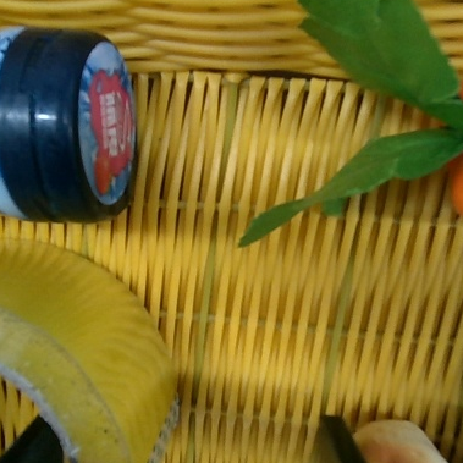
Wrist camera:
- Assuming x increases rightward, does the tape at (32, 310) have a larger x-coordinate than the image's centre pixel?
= no
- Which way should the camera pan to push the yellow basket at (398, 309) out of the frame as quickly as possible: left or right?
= left
